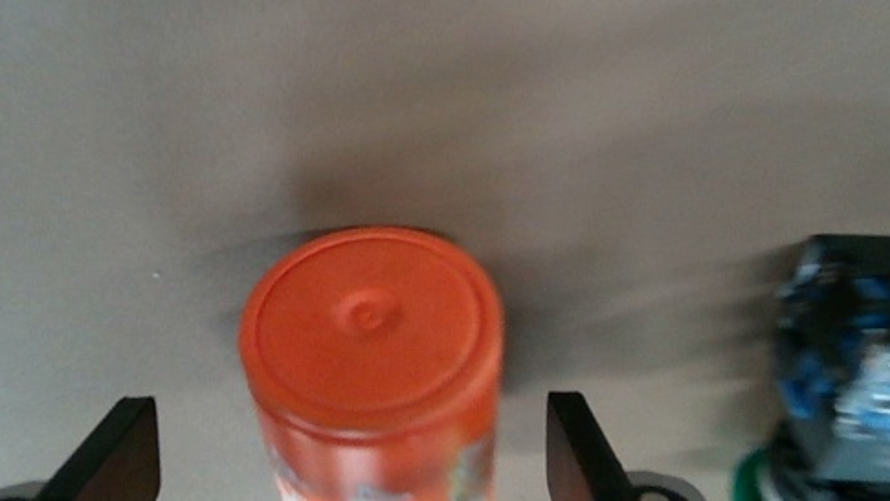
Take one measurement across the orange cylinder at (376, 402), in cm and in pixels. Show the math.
Actual size ≈ 4.0 cm
Edge pixels: (255, 402), (498, 402)
Size in pixels = 498 - 255 = 243 px
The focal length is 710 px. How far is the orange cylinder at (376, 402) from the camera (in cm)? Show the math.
Distance from the camera = focal length * actual size / size in pixels = 710 * 4.0 / 243 = 11.7 cm
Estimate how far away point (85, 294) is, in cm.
15.3
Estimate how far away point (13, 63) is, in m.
0.12
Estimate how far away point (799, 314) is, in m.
0.14
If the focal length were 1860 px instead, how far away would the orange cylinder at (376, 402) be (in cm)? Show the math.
Distance from the camera = focal length * actual size / size in pixels = 1860 * 4.0 / 243 = 30.6 cm
